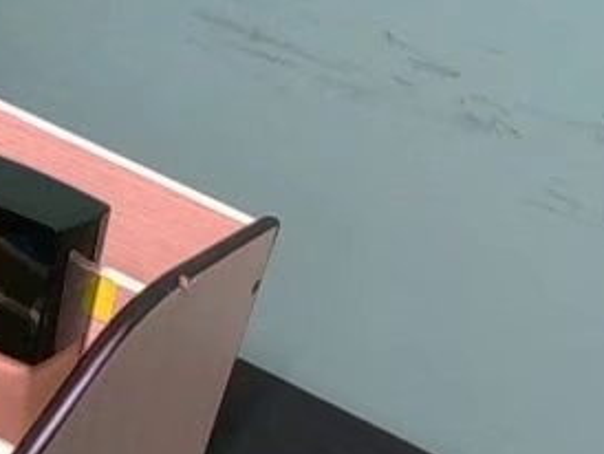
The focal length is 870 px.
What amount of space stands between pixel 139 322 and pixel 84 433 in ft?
0.10

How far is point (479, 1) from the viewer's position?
1.313ft

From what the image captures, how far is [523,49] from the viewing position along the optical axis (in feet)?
1.30

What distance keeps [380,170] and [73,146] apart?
177mm

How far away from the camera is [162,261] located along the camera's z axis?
29.9 cm

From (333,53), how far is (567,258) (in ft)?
0.49

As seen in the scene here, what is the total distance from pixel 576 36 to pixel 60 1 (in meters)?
0.27

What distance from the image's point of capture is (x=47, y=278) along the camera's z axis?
0.22m

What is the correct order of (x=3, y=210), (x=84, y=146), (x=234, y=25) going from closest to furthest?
(x=3, y=210) < (x=84, y=146) < (x=234, y=25)

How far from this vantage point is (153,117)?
1.565 feet

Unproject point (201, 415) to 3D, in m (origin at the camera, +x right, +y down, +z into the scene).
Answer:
(-0.034, 0.065, 0.296)

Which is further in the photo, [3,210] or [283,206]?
[283,206]

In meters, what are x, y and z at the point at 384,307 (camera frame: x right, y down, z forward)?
(0.044, 0.042, 0.451)

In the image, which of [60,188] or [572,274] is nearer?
[60,188]

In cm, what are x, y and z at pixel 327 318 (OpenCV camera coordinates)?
(1.4, 5.0, 46.6)

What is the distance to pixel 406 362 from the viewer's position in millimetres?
454

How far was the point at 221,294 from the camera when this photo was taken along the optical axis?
261 mm

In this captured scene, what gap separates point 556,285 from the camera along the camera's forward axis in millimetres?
415

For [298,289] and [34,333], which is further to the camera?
[298,289]

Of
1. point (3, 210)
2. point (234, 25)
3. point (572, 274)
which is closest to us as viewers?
point (3, 210)

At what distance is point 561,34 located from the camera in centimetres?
38.9

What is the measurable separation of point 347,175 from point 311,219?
3.1cm

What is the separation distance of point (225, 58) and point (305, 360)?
16.4 centimetres
